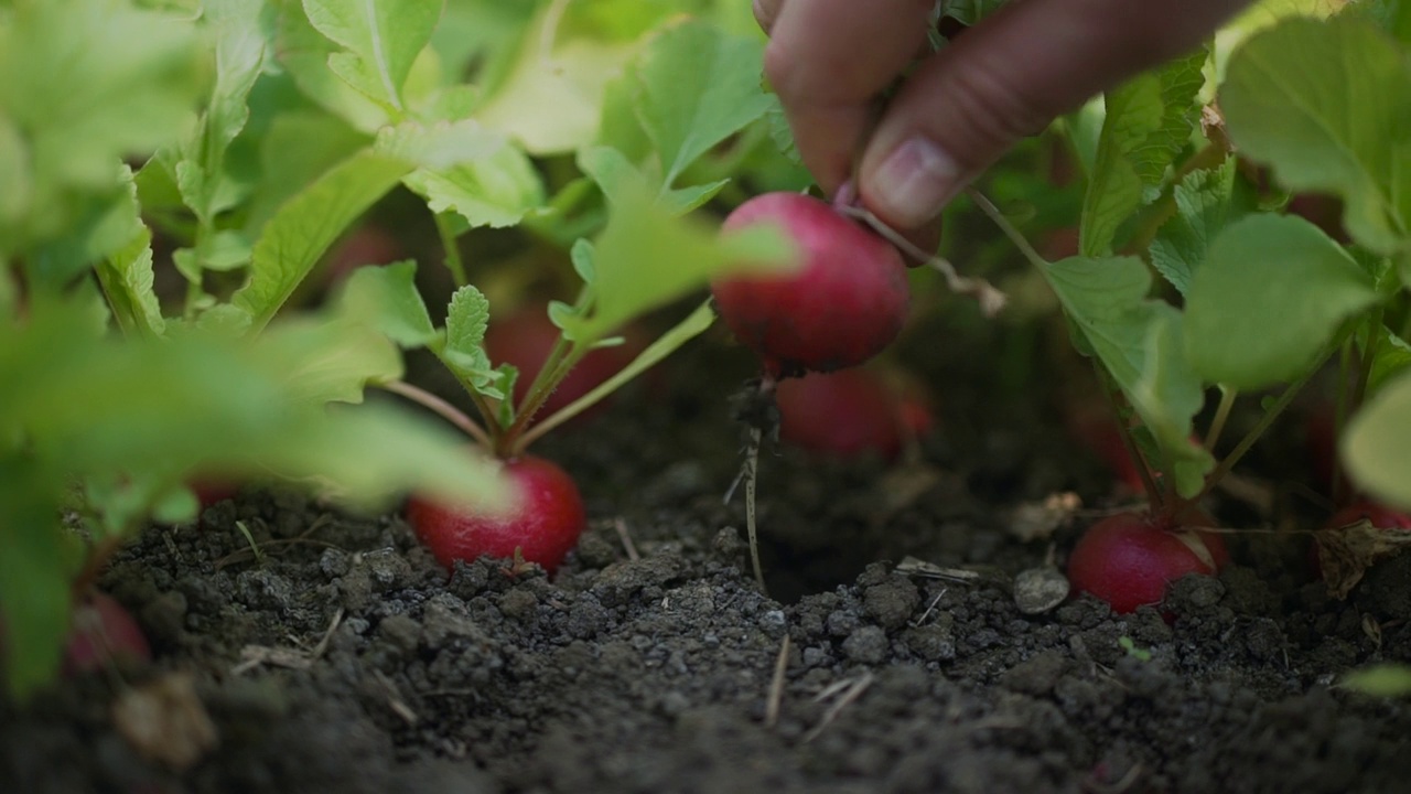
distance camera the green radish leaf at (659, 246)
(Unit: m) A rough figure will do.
0.24 m.
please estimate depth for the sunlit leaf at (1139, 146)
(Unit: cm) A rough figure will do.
30 cm.
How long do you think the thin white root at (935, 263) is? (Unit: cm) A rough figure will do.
3 cm.
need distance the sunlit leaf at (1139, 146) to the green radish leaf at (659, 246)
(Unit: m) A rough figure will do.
0.10 m.
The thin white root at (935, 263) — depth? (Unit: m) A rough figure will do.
0.28 m.
